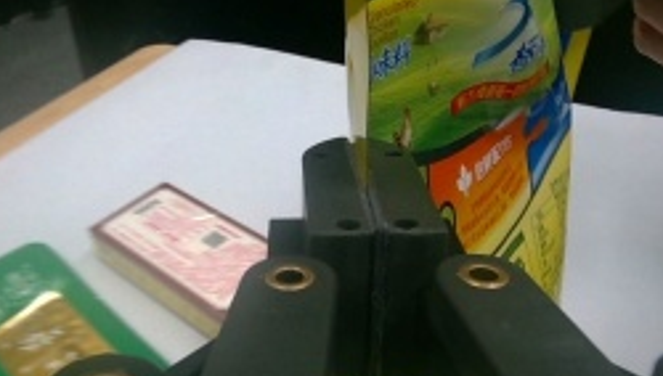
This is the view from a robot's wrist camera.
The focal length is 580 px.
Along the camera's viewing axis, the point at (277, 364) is 6.0 cm out.
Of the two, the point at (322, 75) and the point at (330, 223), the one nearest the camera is the point at (330, 223).
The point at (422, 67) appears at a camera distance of 13.2 cm.
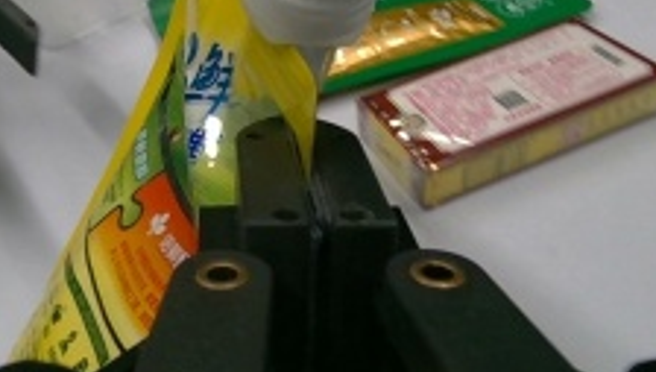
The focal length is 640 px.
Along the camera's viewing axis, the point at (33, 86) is 37.4 cm out.
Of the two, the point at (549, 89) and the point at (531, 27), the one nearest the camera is the point at (549, 89).
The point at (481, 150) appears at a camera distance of 26.8 cm.
